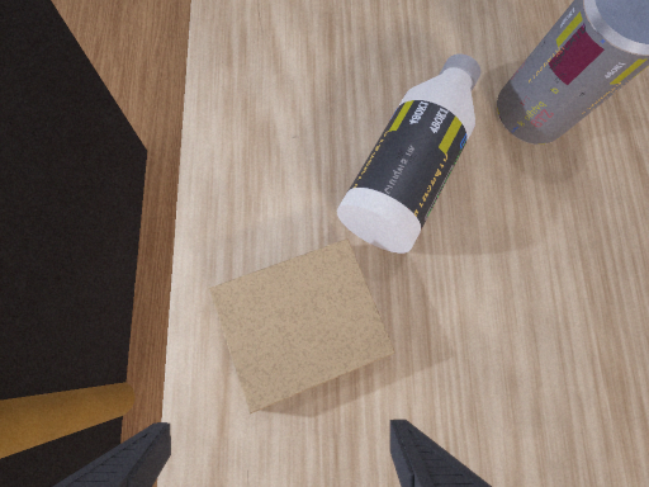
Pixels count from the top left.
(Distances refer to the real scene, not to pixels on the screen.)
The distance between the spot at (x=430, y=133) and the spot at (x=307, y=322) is 15.6 cm.
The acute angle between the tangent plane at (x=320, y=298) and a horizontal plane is 0°.
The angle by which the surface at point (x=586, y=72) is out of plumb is 0°.
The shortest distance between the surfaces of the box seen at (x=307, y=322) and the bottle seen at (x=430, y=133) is 1.3 cm.
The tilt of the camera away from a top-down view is 16°.
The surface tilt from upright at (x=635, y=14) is 90°.
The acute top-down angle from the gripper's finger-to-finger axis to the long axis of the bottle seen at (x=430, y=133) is 60°.
